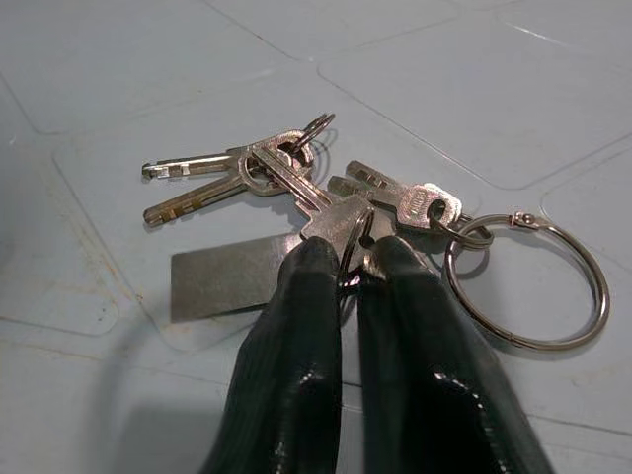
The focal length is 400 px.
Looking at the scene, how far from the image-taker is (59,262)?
10.6cm

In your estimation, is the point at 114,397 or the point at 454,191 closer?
the point at 114,397

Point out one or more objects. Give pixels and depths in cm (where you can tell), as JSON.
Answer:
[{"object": "large loose ring", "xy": [594, 284]}, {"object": "flat metal tag", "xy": [222, 282], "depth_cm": 10.2}, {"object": "keys", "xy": [297, 189], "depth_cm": 11.9}]

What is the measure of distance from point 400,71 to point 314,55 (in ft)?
0.126

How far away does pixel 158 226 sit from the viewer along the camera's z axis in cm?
11.4

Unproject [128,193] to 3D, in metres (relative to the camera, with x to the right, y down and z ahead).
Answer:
(-0.057, -0.011, 0.122)

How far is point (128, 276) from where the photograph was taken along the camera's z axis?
0.338 ft

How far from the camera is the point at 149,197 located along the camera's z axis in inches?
4.76

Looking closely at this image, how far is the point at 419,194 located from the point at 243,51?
0.110 metres

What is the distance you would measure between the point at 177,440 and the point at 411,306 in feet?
0.171

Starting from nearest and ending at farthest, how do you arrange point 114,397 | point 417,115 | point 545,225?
point 114,397
point 545,225
point 417,115

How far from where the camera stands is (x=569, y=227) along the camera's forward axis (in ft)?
0.365

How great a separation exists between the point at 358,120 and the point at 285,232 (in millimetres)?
57

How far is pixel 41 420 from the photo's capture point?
8.0cm

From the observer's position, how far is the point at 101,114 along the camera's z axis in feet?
0.487

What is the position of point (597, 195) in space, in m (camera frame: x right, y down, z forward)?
(0.085, -0.010, 0.120)

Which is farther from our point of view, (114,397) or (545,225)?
(545,225)

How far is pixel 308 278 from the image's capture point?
0.086 metres
